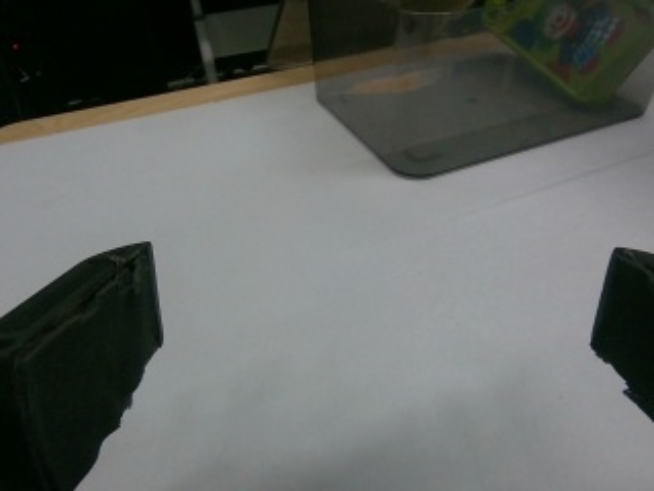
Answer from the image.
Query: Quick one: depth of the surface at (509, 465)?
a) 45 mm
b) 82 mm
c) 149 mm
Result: c
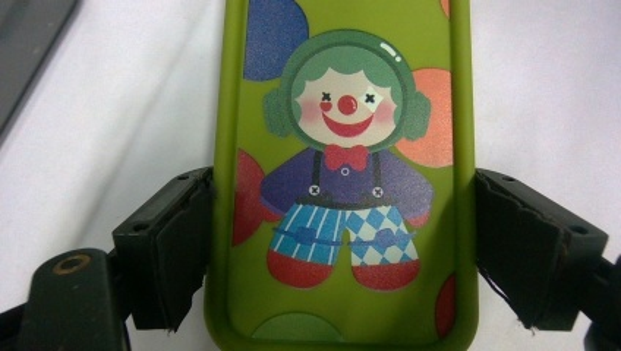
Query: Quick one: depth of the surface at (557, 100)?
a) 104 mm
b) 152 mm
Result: a
